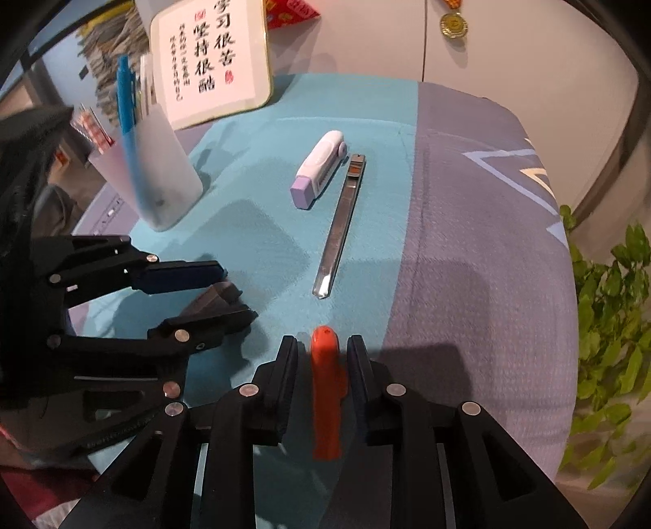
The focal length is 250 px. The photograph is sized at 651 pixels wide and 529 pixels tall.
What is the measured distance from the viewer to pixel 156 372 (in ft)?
0.266

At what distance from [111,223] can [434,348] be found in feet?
1.124

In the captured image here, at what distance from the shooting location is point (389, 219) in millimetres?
166

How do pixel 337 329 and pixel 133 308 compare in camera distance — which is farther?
pixel 133 308

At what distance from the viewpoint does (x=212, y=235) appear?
0.179m

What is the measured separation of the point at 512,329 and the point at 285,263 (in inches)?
5.97

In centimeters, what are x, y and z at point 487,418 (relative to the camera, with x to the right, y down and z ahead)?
(5.1, 4.4, 5.7)

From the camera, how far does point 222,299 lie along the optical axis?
13.9cm

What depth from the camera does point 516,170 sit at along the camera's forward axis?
0.178m

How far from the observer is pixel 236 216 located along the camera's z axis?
18.4 cm

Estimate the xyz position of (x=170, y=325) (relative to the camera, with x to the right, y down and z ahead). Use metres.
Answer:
(-0.070, 0.022, 0.098)

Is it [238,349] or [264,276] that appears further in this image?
[264,276]

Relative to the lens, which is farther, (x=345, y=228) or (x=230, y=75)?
(x=230, y=75)

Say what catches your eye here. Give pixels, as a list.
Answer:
- white wall [366, 36]
- gold medal [453, 25]
- framed calligraphy board [211, 57]
- red packet [290, 10]
- green plant [606, 325]

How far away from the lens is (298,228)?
171 millimetres

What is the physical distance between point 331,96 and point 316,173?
0.197 meters

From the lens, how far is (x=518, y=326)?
120mm

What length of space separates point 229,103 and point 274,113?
0.077 meters
